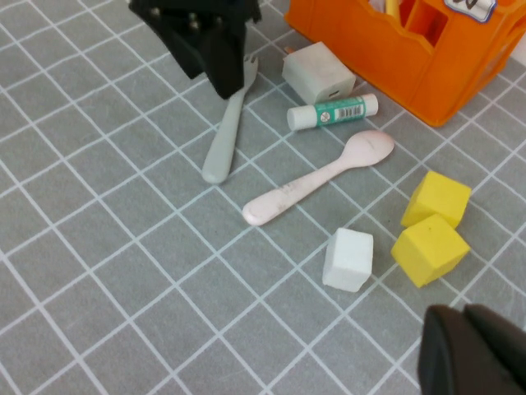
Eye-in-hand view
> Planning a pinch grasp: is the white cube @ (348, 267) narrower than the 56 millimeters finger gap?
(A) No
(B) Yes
B
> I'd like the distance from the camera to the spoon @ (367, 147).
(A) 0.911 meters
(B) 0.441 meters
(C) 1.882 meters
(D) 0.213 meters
B
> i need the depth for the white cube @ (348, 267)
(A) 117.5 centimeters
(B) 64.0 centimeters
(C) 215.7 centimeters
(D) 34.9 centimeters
D
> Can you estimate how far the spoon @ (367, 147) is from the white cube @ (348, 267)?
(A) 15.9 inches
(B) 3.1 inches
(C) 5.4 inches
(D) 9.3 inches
C
